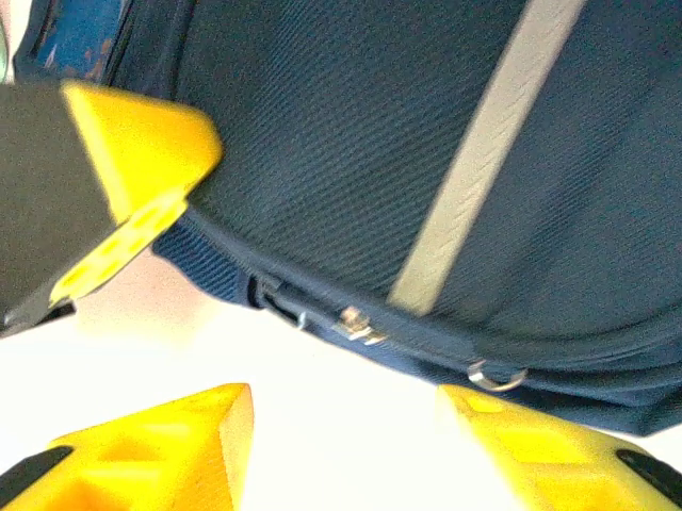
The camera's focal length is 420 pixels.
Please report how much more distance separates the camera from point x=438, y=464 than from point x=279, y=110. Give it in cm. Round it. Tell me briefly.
About 10cm.

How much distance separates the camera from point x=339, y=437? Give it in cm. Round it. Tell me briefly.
Estimated at 25cm.

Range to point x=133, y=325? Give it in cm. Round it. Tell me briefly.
Roughly 31cm.

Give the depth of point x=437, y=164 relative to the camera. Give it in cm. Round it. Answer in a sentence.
Its depth is about 11cm.

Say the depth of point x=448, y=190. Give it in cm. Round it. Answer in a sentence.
Its depth is about 11cm.

